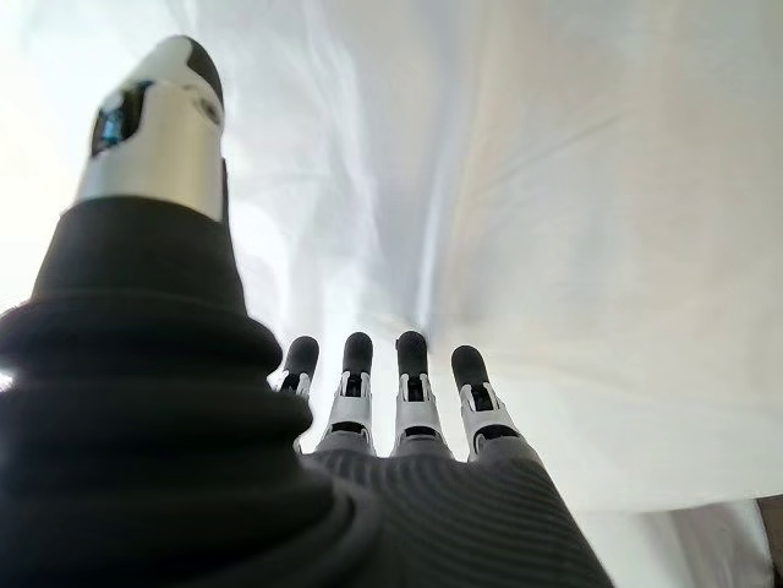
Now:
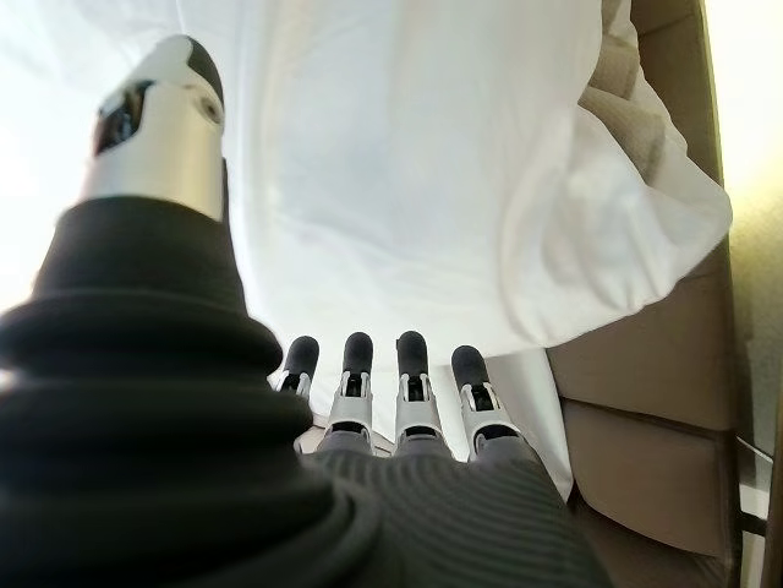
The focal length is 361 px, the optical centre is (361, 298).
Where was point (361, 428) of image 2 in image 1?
on the gripper
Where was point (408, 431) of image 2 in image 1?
on the gripper
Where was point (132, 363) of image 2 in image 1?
on the gripper
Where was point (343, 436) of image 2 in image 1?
on the gripper
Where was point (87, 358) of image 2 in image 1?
on the gripper
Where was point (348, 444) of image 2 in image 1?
on the gripper
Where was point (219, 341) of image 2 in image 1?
on the gripper
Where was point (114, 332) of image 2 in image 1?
on the gripper
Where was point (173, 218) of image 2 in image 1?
on the gripper
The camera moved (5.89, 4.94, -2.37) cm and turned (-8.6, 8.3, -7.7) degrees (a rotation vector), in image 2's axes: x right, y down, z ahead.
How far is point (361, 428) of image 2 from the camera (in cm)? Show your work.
Same point in image 1: it moves with the camera, so can't triangulate
Depth ~ 10.2 cm
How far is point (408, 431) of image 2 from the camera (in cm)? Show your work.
Same point in image 1: it moves with the camera, so can't triangulate
Depth ~ 10.1 cm
